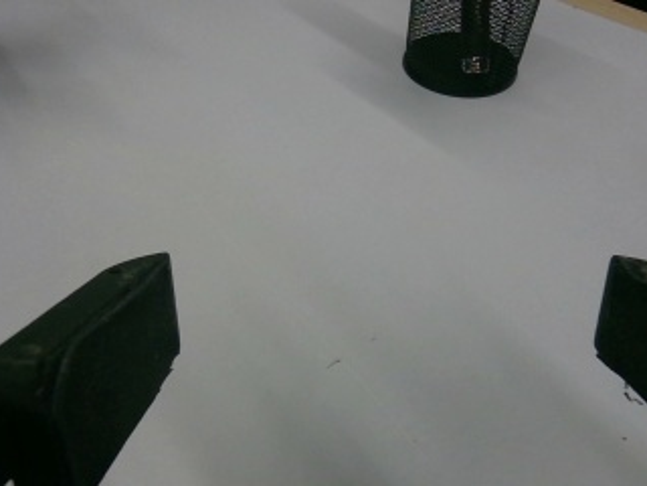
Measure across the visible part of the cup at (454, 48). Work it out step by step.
Real size ≈ 7.7 cm
Edge pixels: (405, 48), (522, 48)
Size in pixels = 522 − 405 = 117 px
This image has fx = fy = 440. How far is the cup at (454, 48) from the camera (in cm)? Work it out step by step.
Depth = focal length × real size / size in pixels = 440 × 7.7 / 117 = 29.0 cm
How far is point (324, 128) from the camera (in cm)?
27.6
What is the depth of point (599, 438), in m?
0.161
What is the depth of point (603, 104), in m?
0.295
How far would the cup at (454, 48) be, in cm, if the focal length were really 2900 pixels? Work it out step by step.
Depth = focal length × real size / size in pixels = 2900 × 7.7 / 117 = 190.9 cm
